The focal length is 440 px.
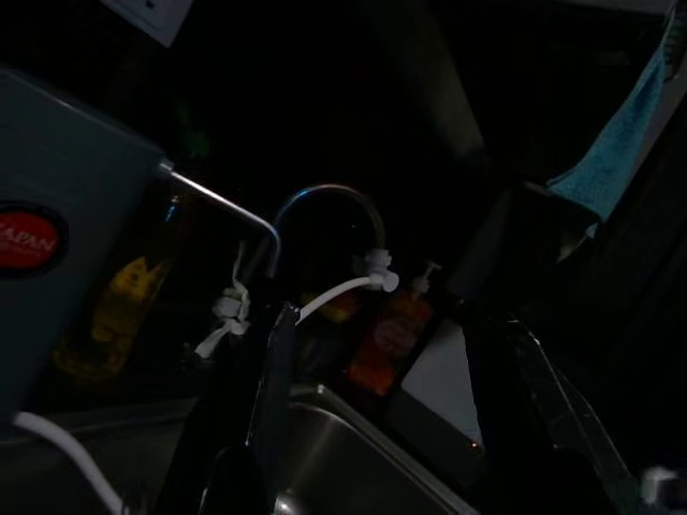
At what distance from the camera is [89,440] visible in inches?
15.61

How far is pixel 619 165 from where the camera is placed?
0.472 m

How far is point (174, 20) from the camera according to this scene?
0.373m

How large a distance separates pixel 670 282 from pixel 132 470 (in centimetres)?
92.9

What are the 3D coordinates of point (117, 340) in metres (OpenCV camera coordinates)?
(-0.227, 0.082, 0.419)

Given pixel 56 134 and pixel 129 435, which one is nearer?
pixel 56 134

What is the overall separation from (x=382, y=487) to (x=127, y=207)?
0.574 meters

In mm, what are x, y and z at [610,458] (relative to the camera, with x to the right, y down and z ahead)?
(38, 30, 63)

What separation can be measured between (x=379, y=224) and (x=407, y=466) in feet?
1.251

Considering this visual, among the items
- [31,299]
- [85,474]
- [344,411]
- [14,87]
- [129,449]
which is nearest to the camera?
[14,87]

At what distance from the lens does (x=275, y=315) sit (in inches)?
3.95

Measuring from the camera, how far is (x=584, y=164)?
450 mm

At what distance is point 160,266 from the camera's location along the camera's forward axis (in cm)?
40.8

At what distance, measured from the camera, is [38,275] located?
0.842 feet

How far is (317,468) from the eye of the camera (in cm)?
69.3

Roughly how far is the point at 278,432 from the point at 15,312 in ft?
0.867

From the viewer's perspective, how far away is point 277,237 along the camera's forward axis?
0.345 metres

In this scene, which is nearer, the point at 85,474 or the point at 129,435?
the point at 85,474

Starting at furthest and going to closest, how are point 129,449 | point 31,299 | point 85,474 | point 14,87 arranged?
point 129,449, point 85,474, point 31,299, point 14,87

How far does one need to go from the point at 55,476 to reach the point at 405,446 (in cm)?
50.0

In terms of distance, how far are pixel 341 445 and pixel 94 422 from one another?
0.397 metres

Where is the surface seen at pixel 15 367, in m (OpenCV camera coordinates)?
(-0.222, 0.074, 0.284)

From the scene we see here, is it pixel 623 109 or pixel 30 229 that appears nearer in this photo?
pixel 30 229
